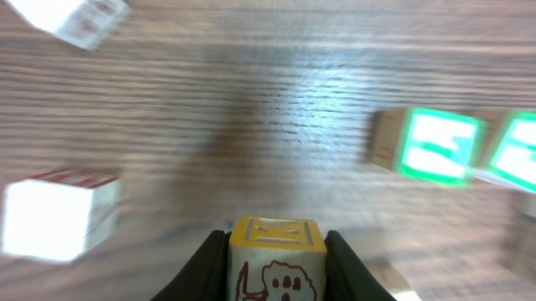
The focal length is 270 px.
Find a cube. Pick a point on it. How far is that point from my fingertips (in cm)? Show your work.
Where the fingertips would meet: pixel (265, 247), depth: about 9.5 cm
Cube: pixel (278, 250), depth: about 7.7 cm
Ahead = object depth - fingertip depth = 7.7 - 9.5 = -1.8 cm
Right of the fingertips: about 0.4 cm
Down from the fingertips: about -0.5 cm
Straight-line distance = sqrt(ahead^2 + right^2 + down^2) = sqrt((-1.8)^2 + 0.4^2 + (-0.5)^2) = 1.9 cm
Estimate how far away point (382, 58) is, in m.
0.14
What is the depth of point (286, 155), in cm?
14.3
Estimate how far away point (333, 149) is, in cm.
14.3
